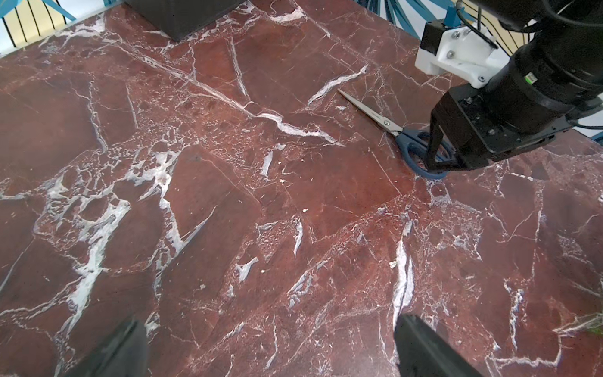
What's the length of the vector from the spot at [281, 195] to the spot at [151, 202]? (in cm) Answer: 13.6 cm.
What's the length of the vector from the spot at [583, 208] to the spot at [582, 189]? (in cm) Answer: 2.8 cm.
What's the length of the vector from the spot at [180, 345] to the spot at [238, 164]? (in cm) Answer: 17.1 cm.
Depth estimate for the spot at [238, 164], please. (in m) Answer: 0.323 m.
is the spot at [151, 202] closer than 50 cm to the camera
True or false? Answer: True.
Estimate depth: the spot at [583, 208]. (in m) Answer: 0.403 m.
